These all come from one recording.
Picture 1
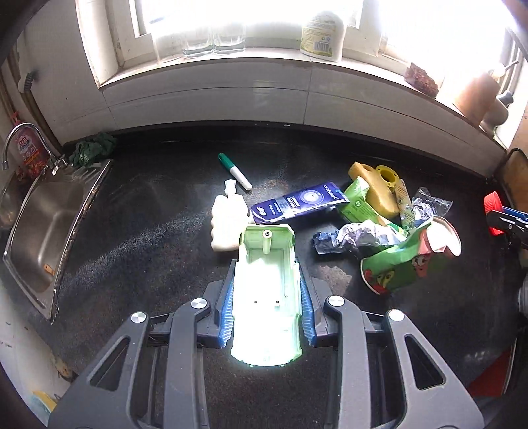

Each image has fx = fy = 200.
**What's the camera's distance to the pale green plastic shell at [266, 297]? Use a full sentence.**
The estimated depth of the pale green plastic shell at [266, 297] from the camera is 10.5 centimeters.

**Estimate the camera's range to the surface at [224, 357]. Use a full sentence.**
Measured from the camera, the surface at [224, 357] is 19.7 centimeters away.

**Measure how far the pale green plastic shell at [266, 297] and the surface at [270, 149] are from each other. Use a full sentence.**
The distance of the pale green plastic shell at [266, 297] from the surface at [270, 149] is about 32.7 centimeters.

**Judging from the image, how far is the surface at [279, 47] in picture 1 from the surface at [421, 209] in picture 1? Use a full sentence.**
Measured in 3D, the distance from the surface at [279, 47] in picture 1 to the surface at [421, 209] in picture 1 is 39.5 centimeters.

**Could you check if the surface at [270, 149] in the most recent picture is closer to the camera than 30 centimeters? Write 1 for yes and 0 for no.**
0

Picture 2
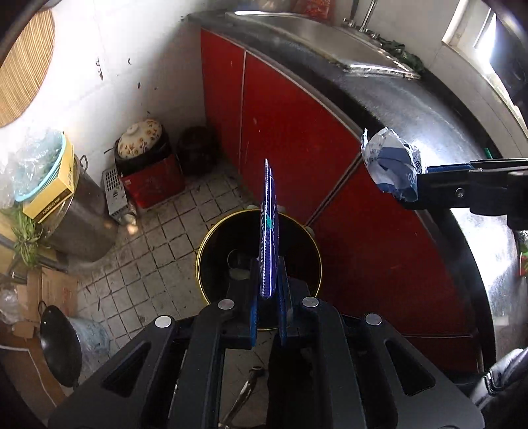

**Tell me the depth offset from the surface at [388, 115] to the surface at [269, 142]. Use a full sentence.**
The distance from the camera to the surface at [269, 142] exceeds that to the surface at [388, 115] by 33.5 centimeters.

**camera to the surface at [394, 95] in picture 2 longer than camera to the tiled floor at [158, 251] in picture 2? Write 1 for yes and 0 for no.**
0

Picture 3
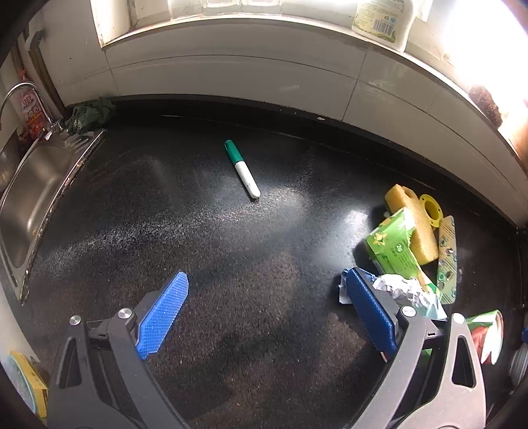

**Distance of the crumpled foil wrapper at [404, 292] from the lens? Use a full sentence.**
The estimated depth of the crumpled foil wrapper at [404, 292] from the camera is 14.6 centimeters.

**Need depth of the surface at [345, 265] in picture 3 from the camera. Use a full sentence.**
The distance between the camera and the surface at [345, 265] in picture 3 comes out to 20.7 centimeters.

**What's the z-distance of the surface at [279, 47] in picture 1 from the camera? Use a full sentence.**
From the lens, the surface at [279, 47] in picture 1 is about 30.0 centimeters away.

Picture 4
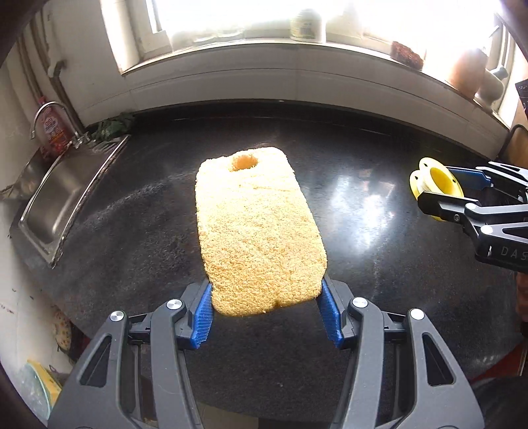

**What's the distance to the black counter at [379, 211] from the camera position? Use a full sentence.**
By my estimate, the black counter at [379, 211] is 27.3 centimeters from the camera.

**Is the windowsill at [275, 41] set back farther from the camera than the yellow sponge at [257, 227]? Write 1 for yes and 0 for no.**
1

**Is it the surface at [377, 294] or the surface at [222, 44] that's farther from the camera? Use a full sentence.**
Comparing the surface at [222, 44] and the surface at [377, 294], the more distant object is the surface at [222, 44].

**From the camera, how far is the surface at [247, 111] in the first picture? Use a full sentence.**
The distance between the lens and the surface at [247, 111] in the first picture is 35.2 centimeters.

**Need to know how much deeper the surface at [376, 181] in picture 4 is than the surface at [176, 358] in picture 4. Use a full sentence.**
Subtracting the depth of the surface at [176, 358] in picture 4 from that of the surface at [376, 181] in picture 4 gives 25.8 centimeters.

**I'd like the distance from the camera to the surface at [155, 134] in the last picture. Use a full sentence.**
The range from the camera to the surface at [155, 134] in the last picture is 42.8 centimeters.

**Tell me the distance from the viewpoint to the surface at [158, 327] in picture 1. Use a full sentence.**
The estimated depth of the surface at [158, 327] in picture 1 from the camera is 6.8 centimeters.

